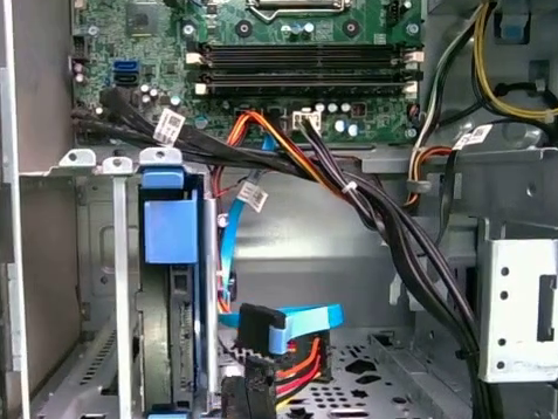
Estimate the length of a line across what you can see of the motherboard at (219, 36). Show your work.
Real size ≈ 24.1 cm
Edge pixels: (73, 36), (420, 36)
Size in the image = 420 − 73 = 347 px
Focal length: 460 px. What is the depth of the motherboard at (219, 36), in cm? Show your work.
Depth = focal length × real size ÷ size in the image = 460 × 24.1 ÷ 347 = 31.9 cm
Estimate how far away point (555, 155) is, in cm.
19.7
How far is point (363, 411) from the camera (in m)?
0.251
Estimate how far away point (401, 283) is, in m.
0.294
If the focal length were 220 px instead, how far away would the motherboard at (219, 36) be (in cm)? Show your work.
Depth = focal length × real size ÷ size in the image = 220 × 24.1 ÷ 347 = 15.3 cm
